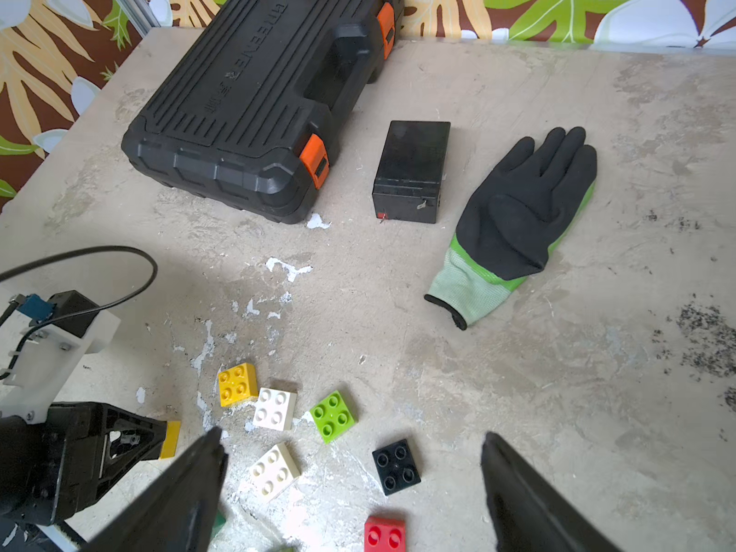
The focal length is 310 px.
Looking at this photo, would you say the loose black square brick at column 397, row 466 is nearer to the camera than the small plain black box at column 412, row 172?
Yes.

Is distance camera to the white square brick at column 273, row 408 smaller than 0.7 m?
Yes.

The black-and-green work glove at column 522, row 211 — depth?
Approximately 0.324 m.

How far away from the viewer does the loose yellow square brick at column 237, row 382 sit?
Approximately 0.305 m.

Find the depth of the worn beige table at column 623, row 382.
Approximately 0.281 m.

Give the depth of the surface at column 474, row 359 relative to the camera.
Approximately 0.302 m.

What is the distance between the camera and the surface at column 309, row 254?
Approximately 0.370 m.

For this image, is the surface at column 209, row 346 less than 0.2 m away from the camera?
No.

